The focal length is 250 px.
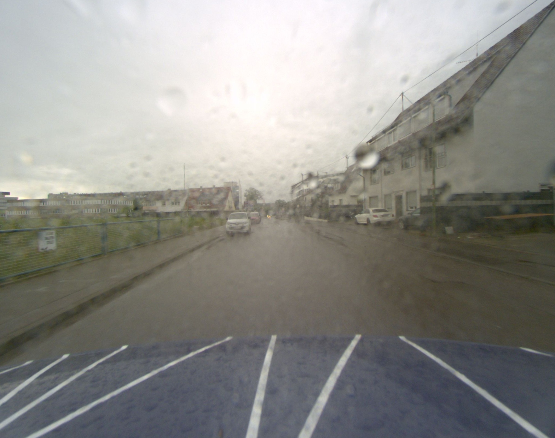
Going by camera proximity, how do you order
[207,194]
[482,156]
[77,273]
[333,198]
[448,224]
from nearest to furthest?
[77,273], [448,224], [482,156], [333,198], [207,194]

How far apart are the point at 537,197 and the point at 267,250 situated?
14.9 m

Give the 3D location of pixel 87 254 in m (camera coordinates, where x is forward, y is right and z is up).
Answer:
(7.64, -5.89, -1.08)

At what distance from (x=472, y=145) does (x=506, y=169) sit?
7.30 ft

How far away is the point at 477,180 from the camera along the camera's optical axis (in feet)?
44.1

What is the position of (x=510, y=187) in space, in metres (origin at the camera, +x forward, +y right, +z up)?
(13.55, 12.53, 1.74)

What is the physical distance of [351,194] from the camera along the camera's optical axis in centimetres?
3709

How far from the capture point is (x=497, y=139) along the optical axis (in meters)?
13.4

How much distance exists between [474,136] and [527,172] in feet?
11.4

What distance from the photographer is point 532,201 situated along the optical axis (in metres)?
11.4

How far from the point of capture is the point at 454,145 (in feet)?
48.6

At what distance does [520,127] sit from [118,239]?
2026cm

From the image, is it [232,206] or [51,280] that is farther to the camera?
[232,206]

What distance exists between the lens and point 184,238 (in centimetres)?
1492

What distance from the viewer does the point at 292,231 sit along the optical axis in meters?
18.4

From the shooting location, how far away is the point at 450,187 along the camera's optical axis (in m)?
15.3

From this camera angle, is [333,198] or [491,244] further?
[333,198]

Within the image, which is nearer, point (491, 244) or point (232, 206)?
point (491, 244)

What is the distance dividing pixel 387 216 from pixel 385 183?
222 inches

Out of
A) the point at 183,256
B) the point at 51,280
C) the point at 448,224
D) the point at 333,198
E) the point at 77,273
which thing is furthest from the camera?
the point at 333,198

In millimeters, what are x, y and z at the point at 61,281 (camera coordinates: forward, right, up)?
(5813, -5074, -1448)

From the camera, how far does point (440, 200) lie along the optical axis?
11392mm

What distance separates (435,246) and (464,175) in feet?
22.7
